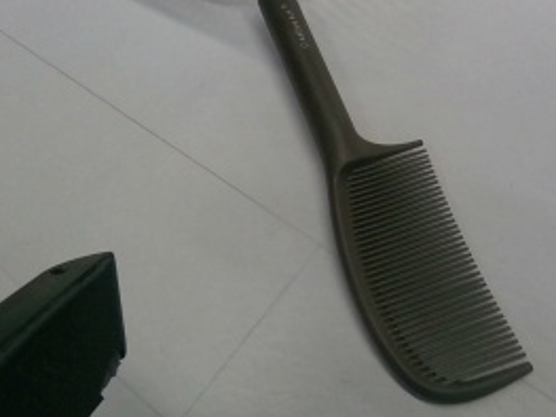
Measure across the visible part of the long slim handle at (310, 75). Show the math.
Real size ≈ 1.6 cm
Endpoints: (295, 83), (325, 68)
Apparent size = √((325 − 295)² + (83 − 68)²) = 34 px
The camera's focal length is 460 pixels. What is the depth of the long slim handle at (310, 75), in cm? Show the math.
Distance = focal length × real size ÷ apparent size = 460 × 1.6 ÷ 34 = 21.6 cm
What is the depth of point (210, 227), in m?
0.205
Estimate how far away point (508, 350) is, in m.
0.175
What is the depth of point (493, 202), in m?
0.199
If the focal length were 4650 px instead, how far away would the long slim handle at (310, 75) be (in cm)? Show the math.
Distance = focal length × real size ÷ apparent size = 4650 × 1.6 ÷ 34 = 218.8 cm
